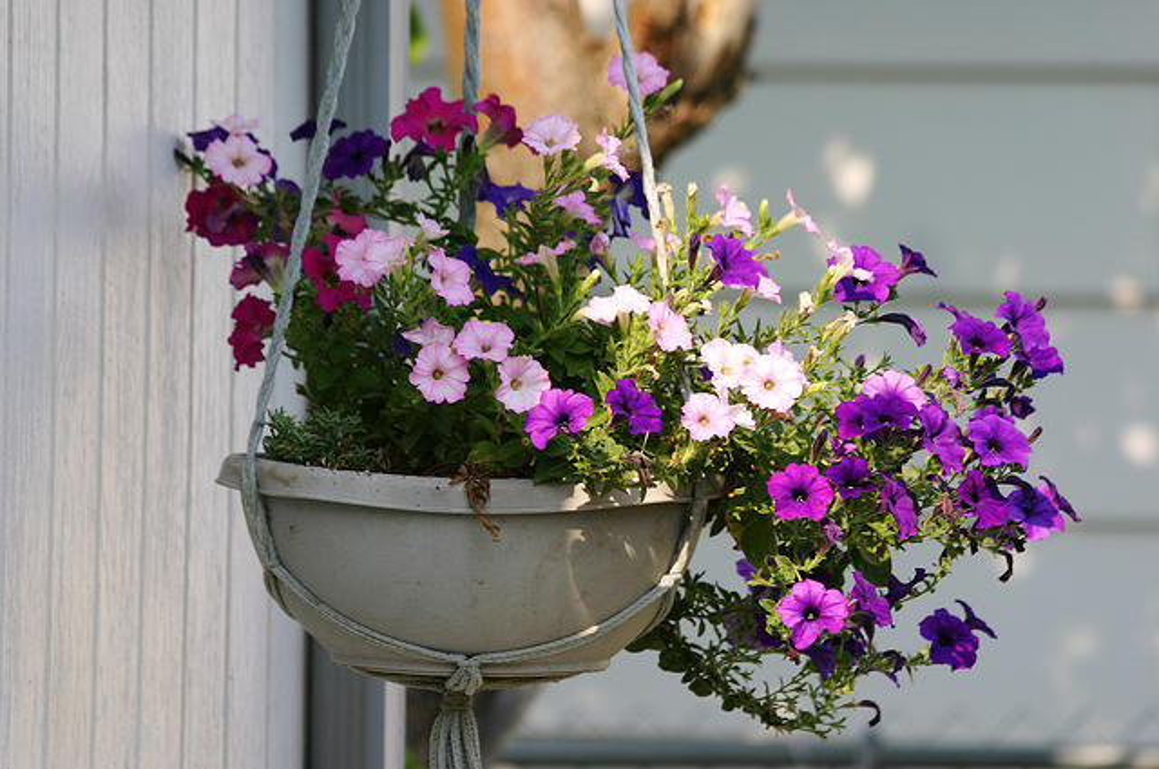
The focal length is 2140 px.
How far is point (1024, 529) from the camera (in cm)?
158.0
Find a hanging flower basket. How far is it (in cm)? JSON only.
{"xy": [471, 567], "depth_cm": 150.6}
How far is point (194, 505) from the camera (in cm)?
195.0
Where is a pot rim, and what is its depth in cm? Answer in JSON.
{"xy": [431, 491], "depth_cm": 149.2}
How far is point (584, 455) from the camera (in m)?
1.498
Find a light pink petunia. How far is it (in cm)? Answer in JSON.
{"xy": [370, 256], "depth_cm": 155.9}
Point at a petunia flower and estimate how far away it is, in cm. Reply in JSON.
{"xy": [433, 120], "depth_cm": 166.6}
